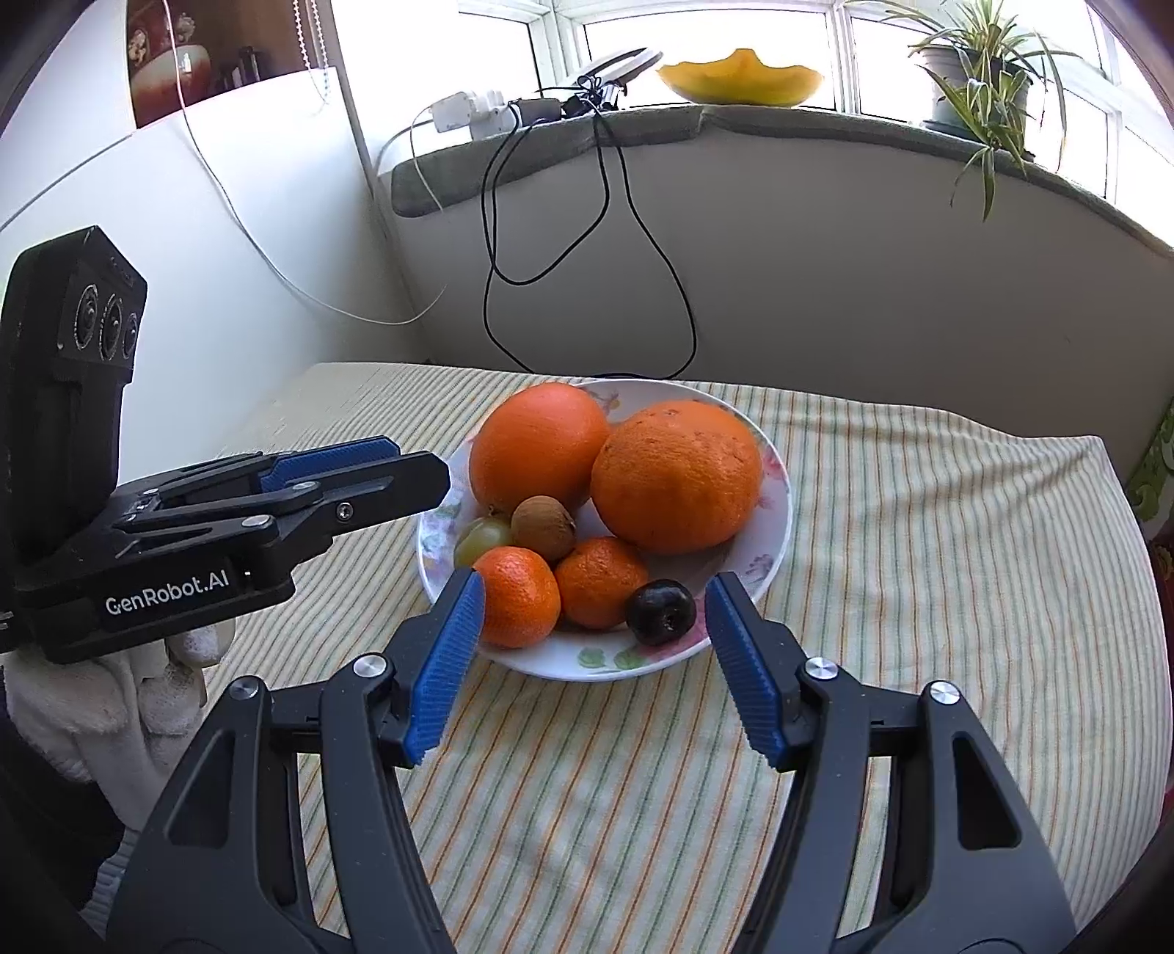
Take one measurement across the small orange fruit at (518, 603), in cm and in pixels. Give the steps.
Physical size ~ 3.6 cm
Edge pixels: (511, 546), (524, 646)
Size in pixels = sqrt((524 - 511)**2 + (646 - 546)**2) = 101 px
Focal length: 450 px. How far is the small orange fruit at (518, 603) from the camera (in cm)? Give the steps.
Depth = focal length * physical size / size in pixels = 450 * 3.6 / 101 = 16.0 cm
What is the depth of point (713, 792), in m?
0.13
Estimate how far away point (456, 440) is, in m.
0.31
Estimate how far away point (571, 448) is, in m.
0.20
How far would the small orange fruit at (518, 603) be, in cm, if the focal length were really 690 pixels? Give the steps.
Depth = focal length * physical size / size in pixels = 690 * 3.6 / 101 = 24.6 cm
